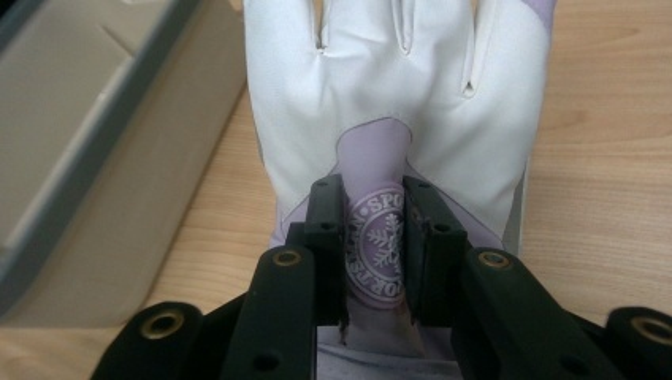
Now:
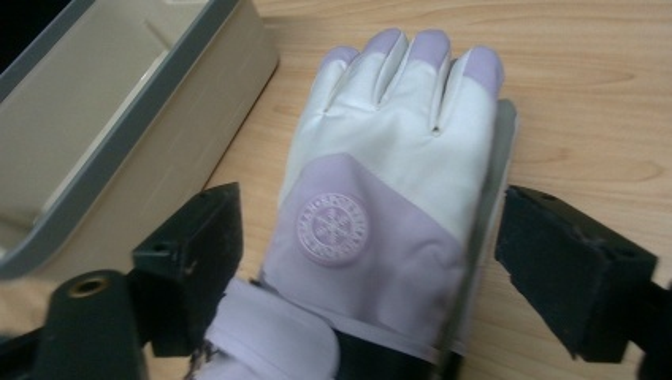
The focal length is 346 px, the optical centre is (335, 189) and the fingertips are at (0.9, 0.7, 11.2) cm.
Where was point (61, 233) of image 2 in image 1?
[34, 268]
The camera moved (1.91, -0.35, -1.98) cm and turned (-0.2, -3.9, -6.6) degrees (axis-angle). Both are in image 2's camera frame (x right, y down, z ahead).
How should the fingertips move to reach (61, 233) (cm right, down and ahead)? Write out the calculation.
Match in image 1: (34, 268)
Lens distortion: small
With the camera's turn undone = (34, 268) rotated by (0.2, 3.9, 6.6) degrees = (67, 231)
Disparity in x = 67 - 61 = 6 px, too small to triangulate
Estimated depth: about 18.2 cm
Right of the camera: about -14.6 cm
Down from the camera: about 2.3 cm
Offset = (right, down, depth) - fingertips = (-14.6, 2.3, 18.2) - (0.9, 0.7, 11.2) = (-15.5, 1.6, 7.0) cm
Is that point where the fingertips would close? no
